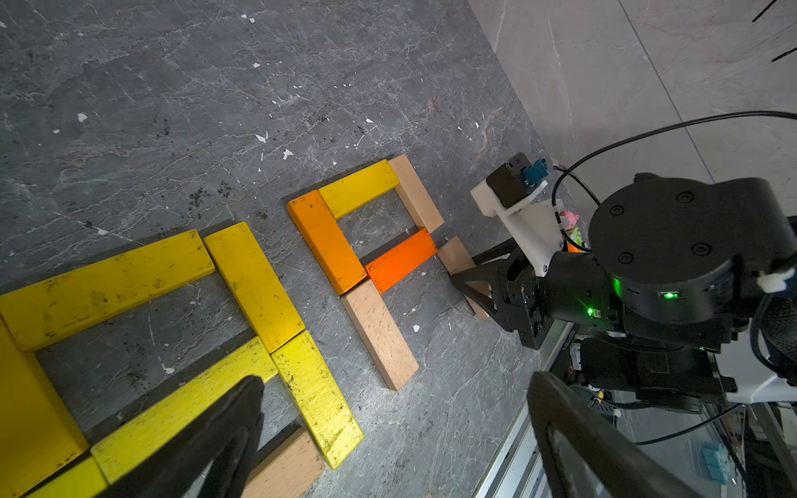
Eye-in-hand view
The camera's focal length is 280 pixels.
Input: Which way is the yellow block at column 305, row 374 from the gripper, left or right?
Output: left
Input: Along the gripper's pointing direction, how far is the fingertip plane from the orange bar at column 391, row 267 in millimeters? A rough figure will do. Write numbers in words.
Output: one hundred sixty-eight millimetres
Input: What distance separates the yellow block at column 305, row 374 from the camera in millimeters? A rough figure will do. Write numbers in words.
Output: two hundred four millimetres
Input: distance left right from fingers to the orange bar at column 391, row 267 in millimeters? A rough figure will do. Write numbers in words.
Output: five millimetres left
